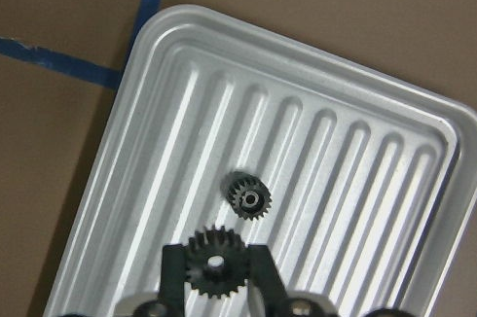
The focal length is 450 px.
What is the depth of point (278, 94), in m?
0.24
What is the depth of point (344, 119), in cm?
24.2
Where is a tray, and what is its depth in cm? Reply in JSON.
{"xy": [371, 163], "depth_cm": 24.6}
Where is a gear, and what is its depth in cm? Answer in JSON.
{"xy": [217, 262], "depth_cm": 15.2}
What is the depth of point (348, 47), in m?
0.24
